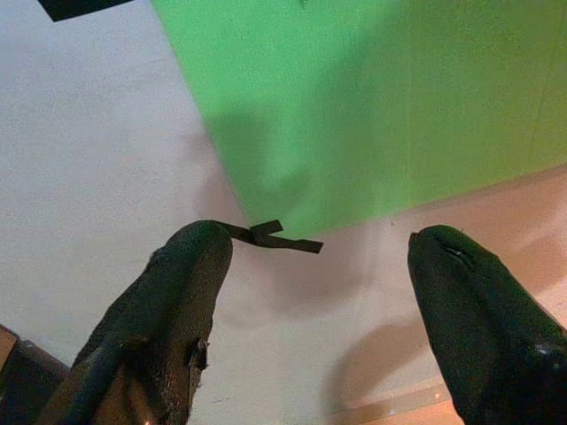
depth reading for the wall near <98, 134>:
264 millimeters.
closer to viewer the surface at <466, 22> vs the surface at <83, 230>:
The surface at <466, 22>.
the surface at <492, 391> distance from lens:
64 millimeters.
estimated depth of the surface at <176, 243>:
82 millimeters.
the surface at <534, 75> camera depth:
283 millimeters.
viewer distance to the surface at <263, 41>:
238 millimeters.
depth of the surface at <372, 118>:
288 millimeters.
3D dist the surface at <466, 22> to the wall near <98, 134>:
272 millimeters.
